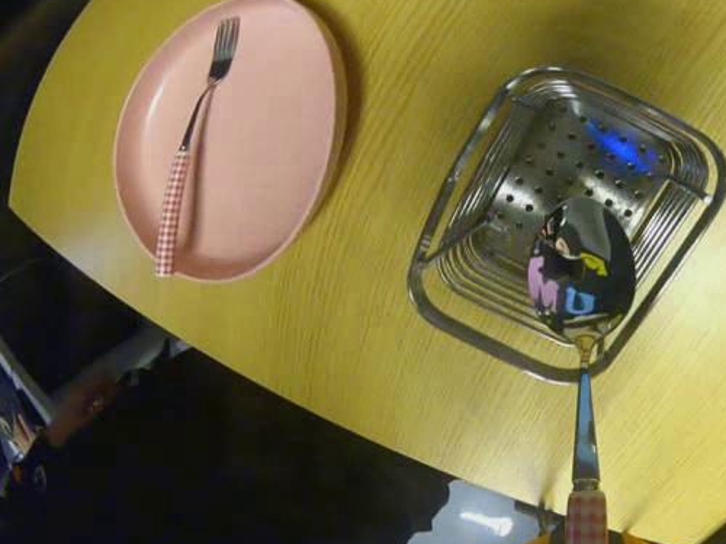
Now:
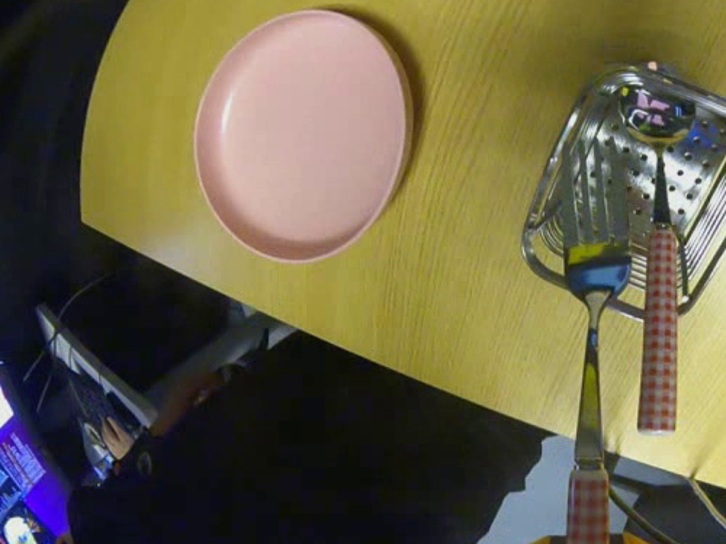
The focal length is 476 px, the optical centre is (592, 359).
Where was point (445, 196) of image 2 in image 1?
[350, 212]
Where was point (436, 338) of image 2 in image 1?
[331, 369]
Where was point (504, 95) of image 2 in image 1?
[428, 102]
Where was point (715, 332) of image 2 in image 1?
[636, 381]
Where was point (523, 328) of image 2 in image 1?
[424, 365]
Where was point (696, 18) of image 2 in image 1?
[653, 31]
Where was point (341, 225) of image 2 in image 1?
[255, 241]
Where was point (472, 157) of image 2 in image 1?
[384, 170]
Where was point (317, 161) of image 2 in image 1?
[226, 164]
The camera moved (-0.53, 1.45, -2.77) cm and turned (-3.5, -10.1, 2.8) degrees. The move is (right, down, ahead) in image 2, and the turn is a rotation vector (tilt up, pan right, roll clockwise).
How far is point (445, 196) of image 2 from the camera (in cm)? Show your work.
Same point in image 1: (350, 212)
Lens distortion: too large to triangulate
Depth ≈ 27.2 cm
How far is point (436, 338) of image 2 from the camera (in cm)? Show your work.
Same point in image 1: (331, 369)
Lens distortion: too large to triangulate
Depth ≈ 33.5 cm
